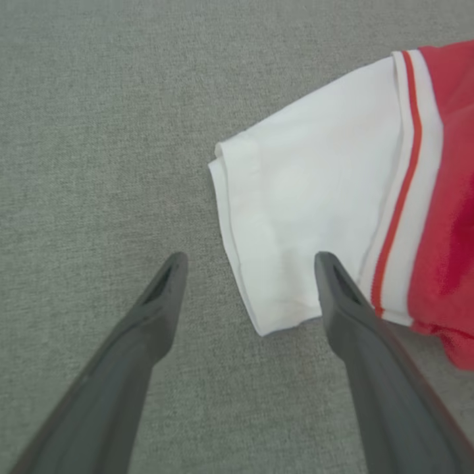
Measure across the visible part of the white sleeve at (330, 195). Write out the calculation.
True span ~ 8.0 cm
Edges: (223, 240), (395, 169)
Span in the image = sqrt((395 - 223)**2 + (240 - 169)**2) = 186 px
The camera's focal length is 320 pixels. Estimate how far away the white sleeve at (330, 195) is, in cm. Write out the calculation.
Depth = focal length * true span / span in the image = 320 * 8.0 / 186 = 13.8 cm
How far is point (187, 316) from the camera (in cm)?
11.9
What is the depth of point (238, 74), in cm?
15.6
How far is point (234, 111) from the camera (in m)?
0.148
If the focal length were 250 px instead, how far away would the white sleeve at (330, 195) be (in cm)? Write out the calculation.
Depth = focal length * true span / span in the image = 250 * 8.0 / 186 = 10.8 cm
